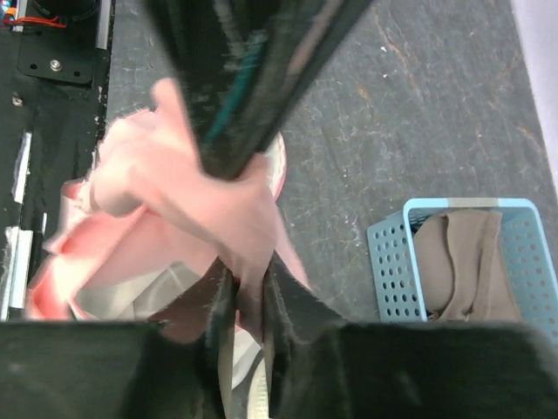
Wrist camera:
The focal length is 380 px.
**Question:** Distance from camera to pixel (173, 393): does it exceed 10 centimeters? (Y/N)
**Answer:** N

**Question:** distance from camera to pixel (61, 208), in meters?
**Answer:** Roughly 0.348 meters

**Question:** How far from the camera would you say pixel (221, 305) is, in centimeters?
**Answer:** Roughly 8.8 centimeters

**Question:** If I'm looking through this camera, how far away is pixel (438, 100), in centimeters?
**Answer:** Roughly 59.8 centimeters

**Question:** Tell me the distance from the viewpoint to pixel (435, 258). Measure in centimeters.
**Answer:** Roughly 44.2 centimeters

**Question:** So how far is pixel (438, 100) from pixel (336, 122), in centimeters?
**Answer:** Roughly 19.7 centimeters

